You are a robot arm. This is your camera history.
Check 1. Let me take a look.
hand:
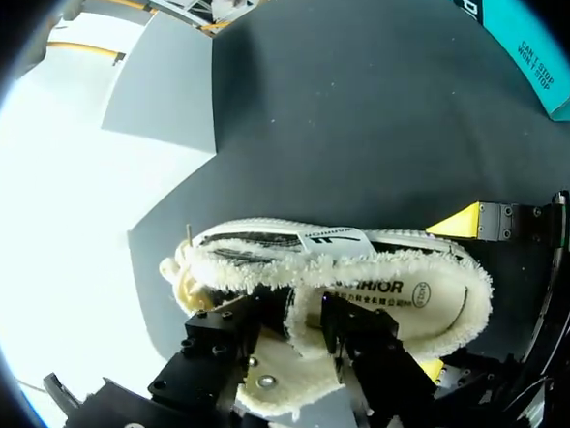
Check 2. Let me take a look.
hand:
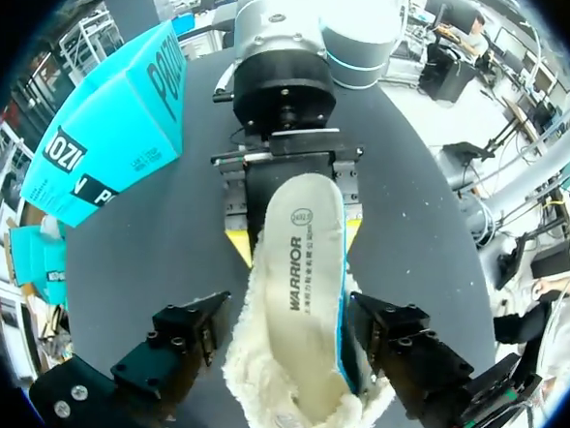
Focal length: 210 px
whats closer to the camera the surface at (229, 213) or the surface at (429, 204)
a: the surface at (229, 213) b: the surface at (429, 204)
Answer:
a
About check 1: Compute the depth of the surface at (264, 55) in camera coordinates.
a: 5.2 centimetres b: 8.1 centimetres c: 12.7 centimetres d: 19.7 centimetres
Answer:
d
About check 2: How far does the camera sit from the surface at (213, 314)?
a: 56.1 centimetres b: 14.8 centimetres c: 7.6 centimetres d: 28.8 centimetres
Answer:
c
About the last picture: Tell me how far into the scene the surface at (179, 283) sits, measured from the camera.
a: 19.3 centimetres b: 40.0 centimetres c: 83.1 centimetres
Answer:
a
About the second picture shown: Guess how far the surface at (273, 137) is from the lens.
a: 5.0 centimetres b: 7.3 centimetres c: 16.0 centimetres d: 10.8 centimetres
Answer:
c
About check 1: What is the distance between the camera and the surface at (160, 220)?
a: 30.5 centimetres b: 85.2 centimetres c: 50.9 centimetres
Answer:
a
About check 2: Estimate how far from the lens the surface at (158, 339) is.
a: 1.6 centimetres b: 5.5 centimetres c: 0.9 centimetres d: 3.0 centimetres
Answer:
b
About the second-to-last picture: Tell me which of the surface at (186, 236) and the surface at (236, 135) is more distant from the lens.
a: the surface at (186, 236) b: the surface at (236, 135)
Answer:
a
